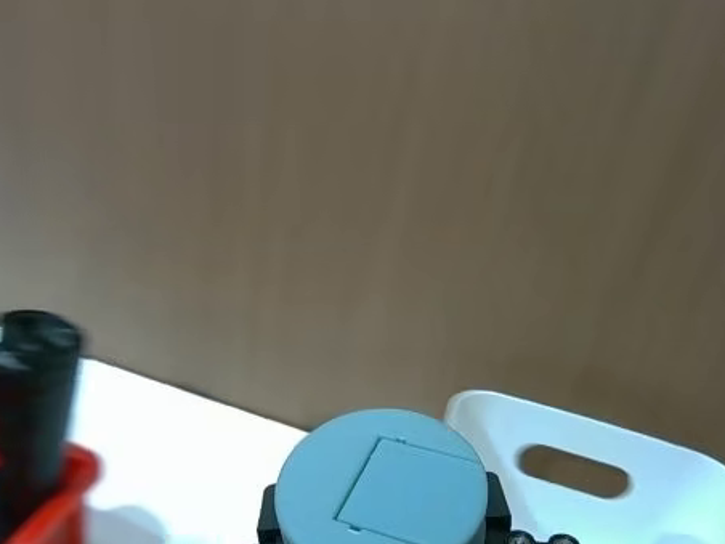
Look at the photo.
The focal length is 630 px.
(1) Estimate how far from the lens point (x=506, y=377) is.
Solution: approximately 46.2 centimetres
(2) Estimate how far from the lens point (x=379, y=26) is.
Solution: approximately 39.0 centimetres
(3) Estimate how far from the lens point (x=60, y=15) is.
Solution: approximately 44.6 centimetres
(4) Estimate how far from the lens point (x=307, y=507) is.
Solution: approximately 12.9 centimetres
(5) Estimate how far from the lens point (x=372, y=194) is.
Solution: approximately 43.4 centimetres
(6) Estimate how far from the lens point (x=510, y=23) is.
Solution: approximately 36.9 centimetres
